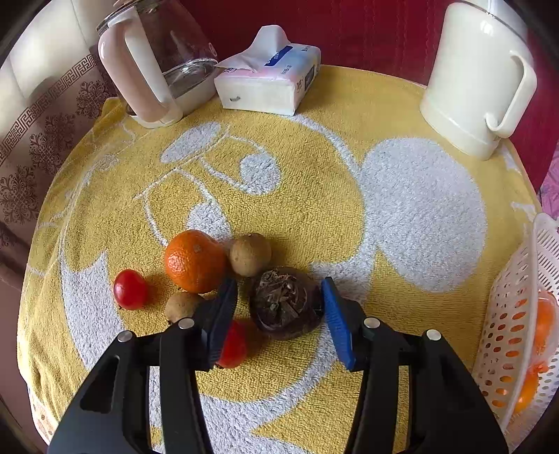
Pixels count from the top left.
Plotting raw top-origin pixel (x, y) centers on a standard y-up chart, which point sits nearer the chart's top, the dark wrinkled brown fruit at [283, 303] or the tissue pack?
=> the dark wrinkled brown fruit
Sorting objects by depth in ascending order, with depth measured from the camera, which comes last, the tissue pack or the dark wrinkled brown fruit at [283, 303]?
=> the tissue pack
